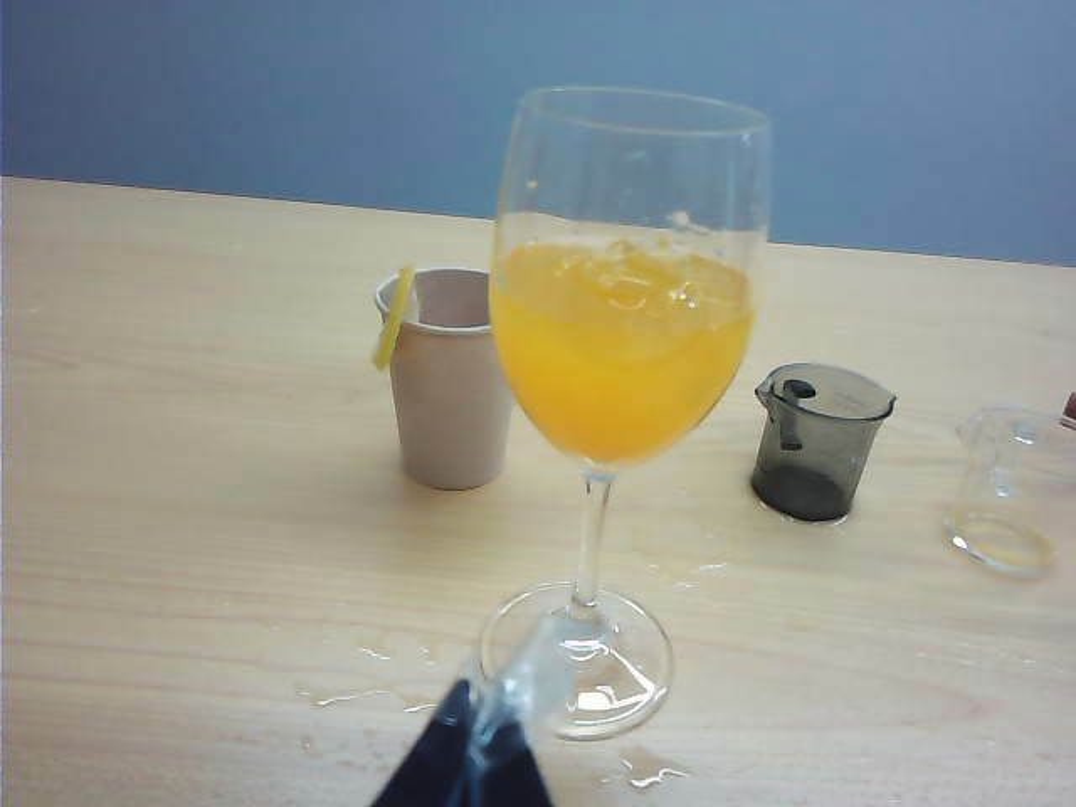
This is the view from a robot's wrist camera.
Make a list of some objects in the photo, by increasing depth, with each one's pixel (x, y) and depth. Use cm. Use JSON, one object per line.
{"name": "yellow lemon slice", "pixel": [384, 350], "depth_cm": 32.1}
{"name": "white paper cup", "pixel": [453, 399], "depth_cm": 34.5}
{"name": "black transparent measuring cup", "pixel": [822, 422], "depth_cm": 34.8}

